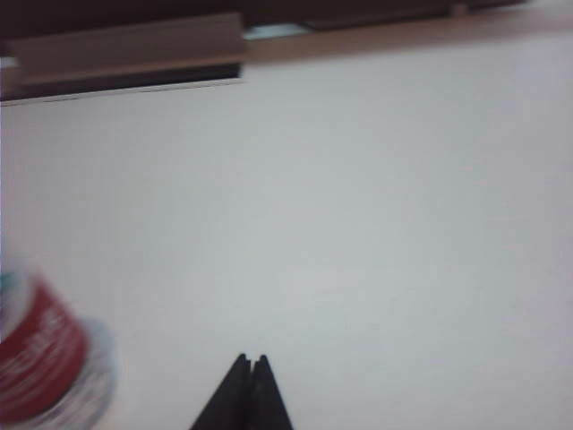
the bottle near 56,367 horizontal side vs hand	left
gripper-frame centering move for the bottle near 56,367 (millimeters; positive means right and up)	[-100, -76]
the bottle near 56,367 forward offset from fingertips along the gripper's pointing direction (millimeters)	58
